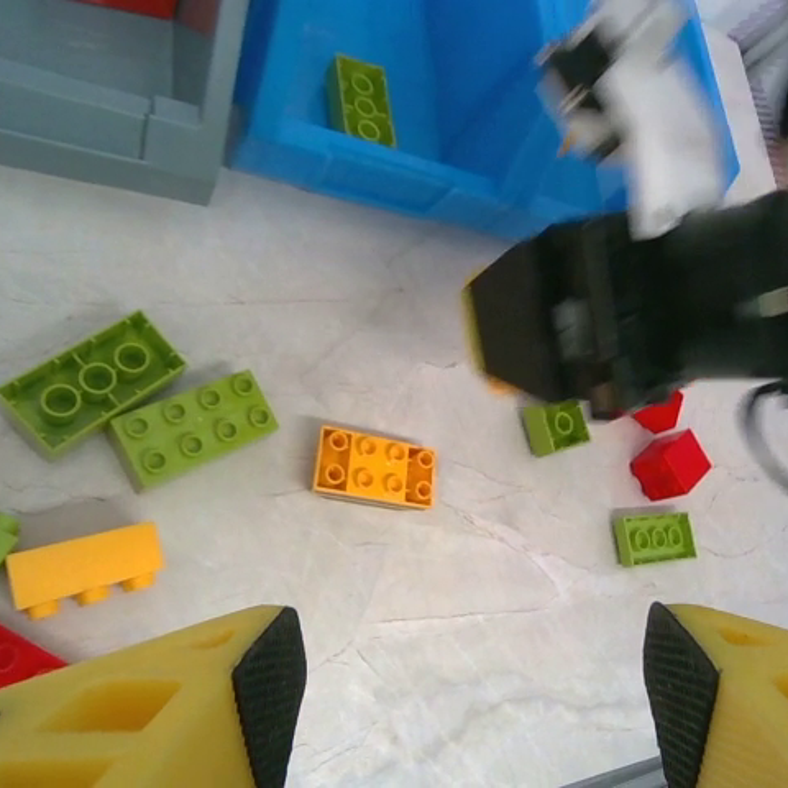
To centre the loose legos in a zoomed-in view, which direction should the view window pan, right or left?
left

For someone opposite the camera, to bring the green brick seen at (360, 97) closer to the loose legos, should I say move it to your left or right?
right

Plotting raw top-origin pixel (x, y) centers on a standard y-up chart, which point sits nearer the chart's top, the loose legos or the green brick seen at (360, 97)?
the loose legos

Taking the gripper as zero, is the orange brick seen at (375, 465)'s sideways error toward the camera's left or right?
left

Suppose the green brick seen at (360, 97) was the goal and the gripper had been traveling to the right as the camera sees it. Has it stopped short or overshot?
overshot

